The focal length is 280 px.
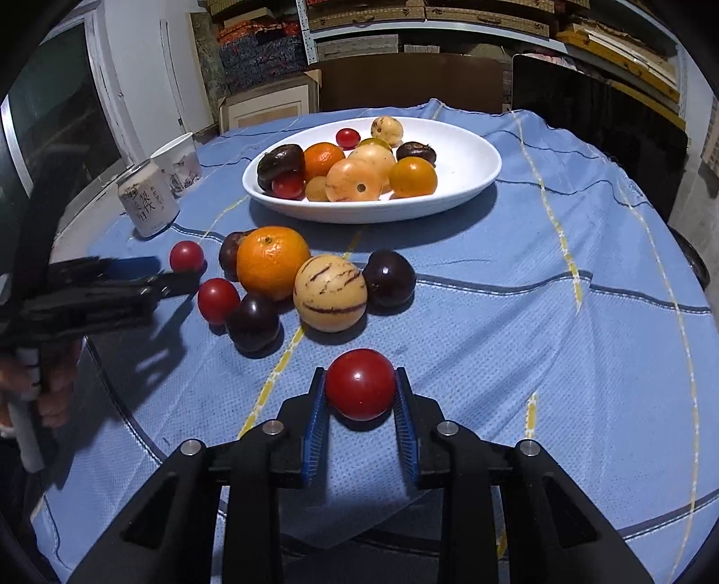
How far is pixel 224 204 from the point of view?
10.73 inches

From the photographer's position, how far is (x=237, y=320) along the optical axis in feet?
0.44

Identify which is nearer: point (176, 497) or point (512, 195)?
point (176, 497)

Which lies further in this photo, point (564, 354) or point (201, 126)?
point (201, 126)

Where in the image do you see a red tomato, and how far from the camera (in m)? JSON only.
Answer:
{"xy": [361, 384], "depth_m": 0.103}

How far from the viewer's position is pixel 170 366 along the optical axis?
0.15 m

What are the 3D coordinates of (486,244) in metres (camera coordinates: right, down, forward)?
(0.090, -0.045, 0.183)

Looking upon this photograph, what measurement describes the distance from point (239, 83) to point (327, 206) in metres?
1.69

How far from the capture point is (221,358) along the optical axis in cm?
14.9

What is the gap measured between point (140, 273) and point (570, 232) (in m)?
0.36

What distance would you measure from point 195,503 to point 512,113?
0.64 meters

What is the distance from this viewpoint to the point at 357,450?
0.361ft

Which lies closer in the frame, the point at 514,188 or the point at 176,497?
the point at 176,497

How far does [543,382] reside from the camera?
4.57 inches

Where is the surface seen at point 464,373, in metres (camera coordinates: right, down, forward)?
(0.049, 0.032, 0.122)

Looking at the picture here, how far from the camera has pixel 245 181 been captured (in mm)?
218

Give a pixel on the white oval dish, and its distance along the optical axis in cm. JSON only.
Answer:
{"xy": [472, 148], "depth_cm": 24.9}

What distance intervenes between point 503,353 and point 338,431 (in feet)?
0.29

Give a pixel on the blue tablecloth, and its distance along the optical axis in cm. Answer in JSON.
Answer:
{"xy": [517, 324], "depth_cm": 12.9}

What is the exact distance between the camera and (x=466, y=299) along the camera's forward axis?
0.508 feet
